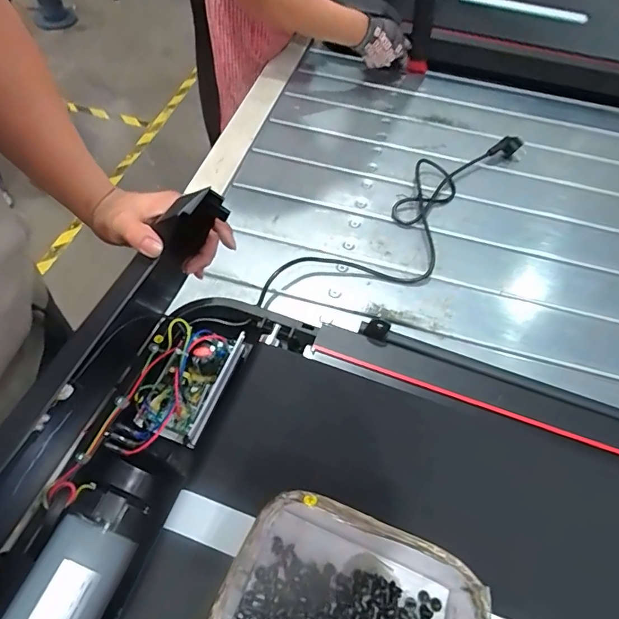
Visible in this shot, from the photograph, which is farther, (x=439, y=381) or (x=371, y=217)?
(x=371, y=217)

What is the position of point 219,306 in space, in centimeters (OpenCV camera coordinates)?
(-11.4, -0.4, 56.5)

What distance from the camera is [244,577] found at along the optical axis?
0.360 metres

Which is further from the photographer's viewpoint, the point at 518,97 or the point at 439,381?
the point at 518,97

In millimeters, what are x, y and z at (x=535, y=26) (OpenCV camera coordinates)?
(585, -731, 1155)

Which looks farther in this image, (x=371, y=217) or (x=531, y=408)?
(x=371, y=217)

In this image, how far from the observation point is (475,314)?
665 mm

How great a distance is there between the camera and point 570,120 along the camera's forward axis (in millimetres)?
1051

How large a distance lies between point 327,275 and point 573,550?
45.9 cm

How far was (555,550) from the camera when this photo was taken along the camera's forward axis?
1.689 ft

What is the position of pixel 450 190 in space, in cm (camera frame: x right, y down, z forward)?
(26.1, -22.1, 82.7)

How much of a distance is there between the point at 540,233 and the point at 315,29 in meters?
0.575

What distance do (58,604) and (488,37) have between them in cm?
130.3

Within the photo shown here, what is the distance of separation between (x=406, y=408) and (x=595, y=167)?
0.779m

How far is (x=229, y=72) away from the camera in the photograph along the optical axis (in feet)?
3.422

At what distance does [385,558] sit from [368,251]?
455mm

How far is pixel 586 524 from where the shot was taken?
50.1cm

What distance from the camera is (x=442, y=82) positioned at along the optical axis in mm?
1076

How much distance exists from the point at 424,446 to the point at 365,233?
1.186 feet

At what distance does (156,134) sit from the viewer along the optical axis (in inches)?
85.71

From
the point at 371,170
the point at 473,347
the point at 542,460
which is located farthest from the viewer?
the point at 371,170

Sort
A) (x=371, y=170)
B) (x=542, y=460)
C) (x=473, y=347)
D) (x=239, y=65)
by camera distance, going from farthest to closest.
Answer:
1. (x=239, y=65)
2. (x=371, y=170)
3. (x=473, y=347)
4. (x=542, y=460)

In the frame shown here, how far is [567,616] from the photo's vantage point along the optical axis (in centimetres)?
50.9
